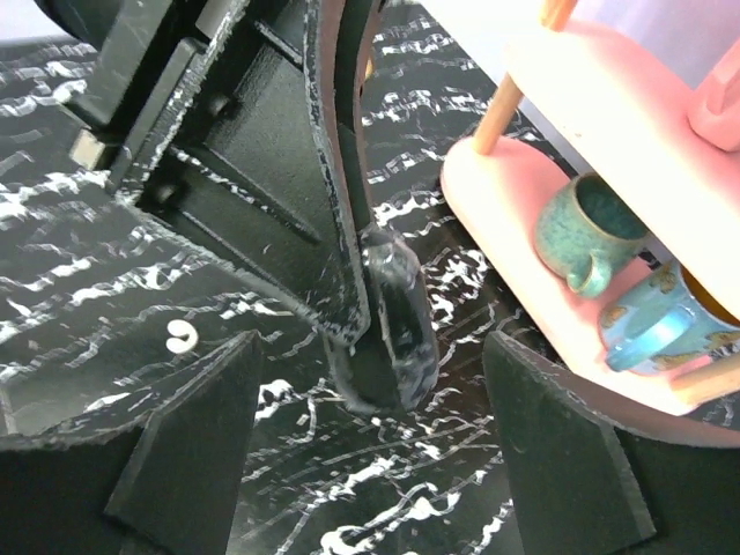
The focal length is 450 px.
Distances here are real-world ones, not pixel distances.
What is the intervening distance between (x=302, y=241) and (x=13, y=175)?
47.3cm

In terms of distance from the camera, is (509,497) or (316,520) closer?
(316,520)

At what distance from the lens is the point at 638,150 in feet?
1.203

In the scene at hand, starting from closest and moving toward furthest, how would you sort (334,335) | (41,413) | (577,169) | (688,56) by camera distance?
(334,335) < (41,413) < (688,56) < (577,169)

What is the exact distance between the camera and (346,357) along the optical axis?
158 mm

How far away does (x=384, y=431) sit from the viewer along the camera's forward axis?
0.400 meters

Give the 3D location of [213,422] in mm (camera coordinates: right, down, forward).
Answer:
(-38, 33, 105)

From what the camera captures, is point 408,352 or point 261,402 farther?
point 261,402

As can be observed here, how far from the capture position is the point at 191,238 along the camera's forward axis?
0.135 meters

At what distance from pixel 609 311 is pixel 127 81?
46.7 centimetres

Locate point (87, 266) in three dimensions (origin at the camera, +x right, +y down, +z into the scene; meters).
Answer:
(-0.268, -0.015, 0.419)

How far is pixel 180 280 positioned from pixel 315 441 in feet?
0.650

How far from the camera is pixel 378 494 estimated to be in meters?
0.373

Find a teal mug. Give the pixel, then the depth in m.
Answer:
(585, 231), 0.434 m

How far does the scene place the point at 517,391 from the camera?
11.3 centimetres

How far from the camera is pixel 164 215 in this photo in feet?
0.436

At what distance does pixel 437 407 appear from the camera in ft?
1.386
